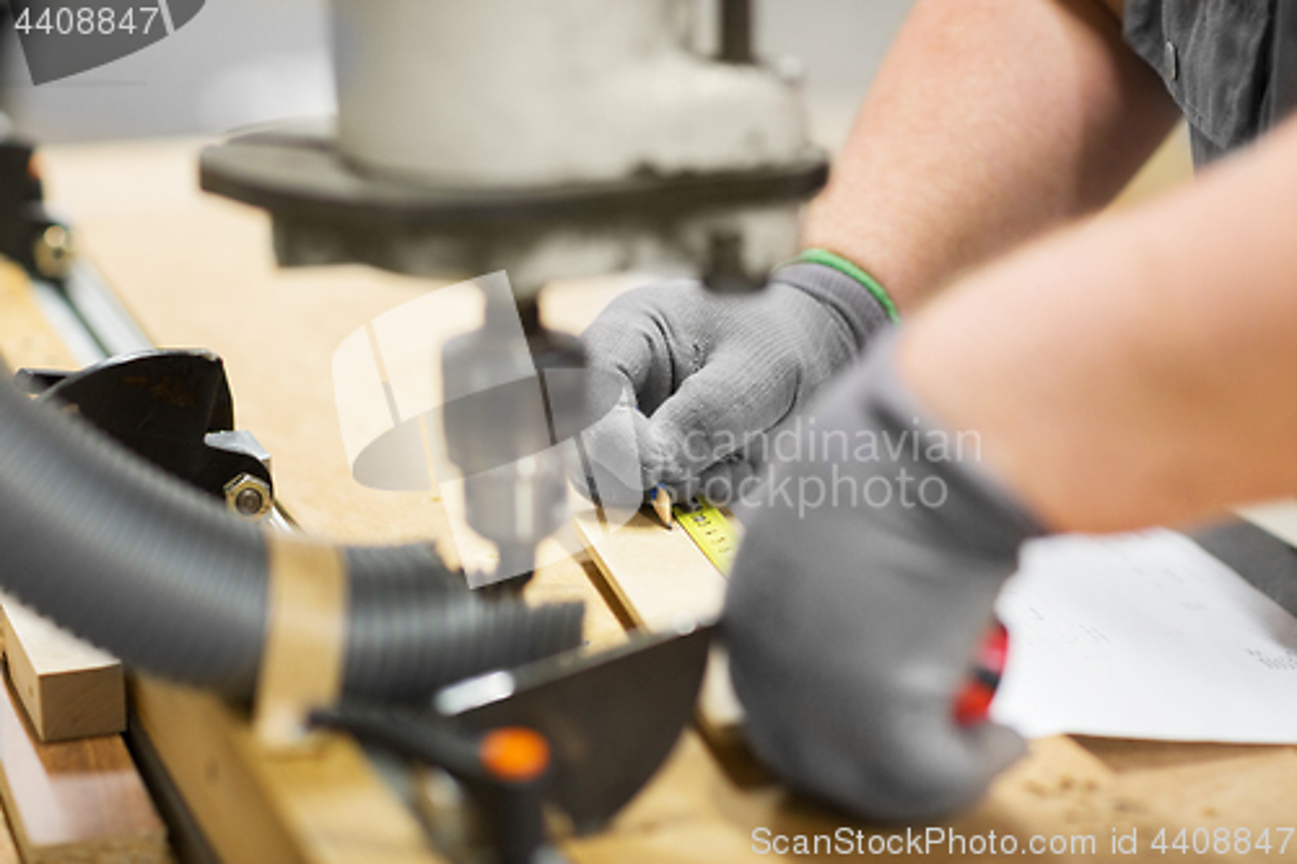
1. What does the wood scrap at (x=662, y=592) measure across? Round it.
4 cm
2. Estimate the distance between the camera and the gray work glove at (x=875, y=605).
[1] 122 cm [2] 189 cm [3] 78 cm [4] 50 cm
[4] 50 cm
